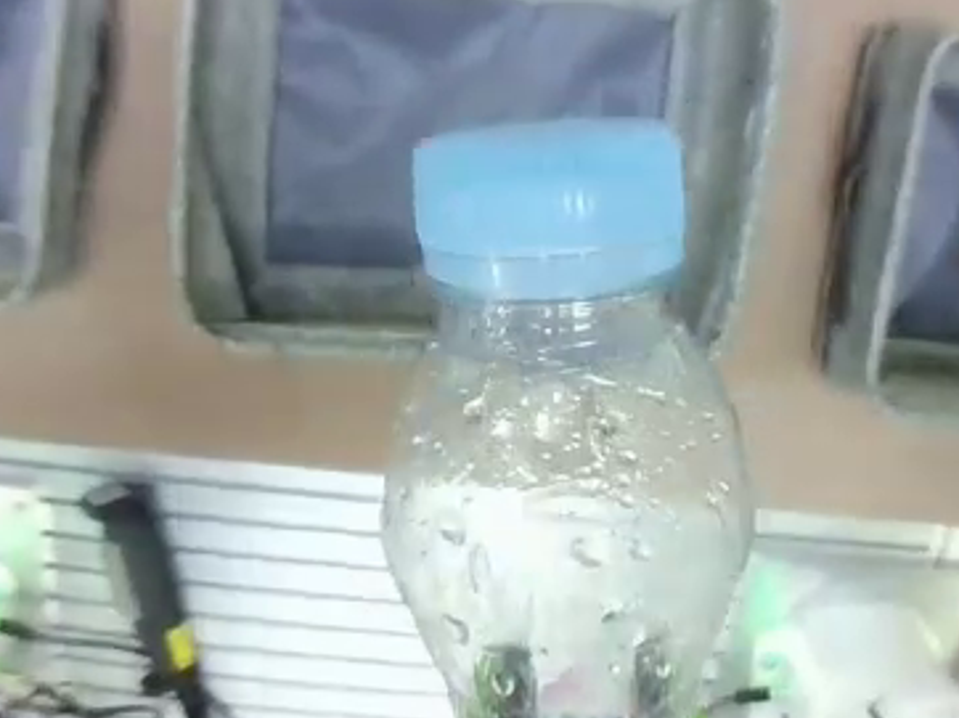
> What's the real length of the blue cap, longest dimension? (Unit: centimetres) Format: JSON
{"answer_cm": 2.9}
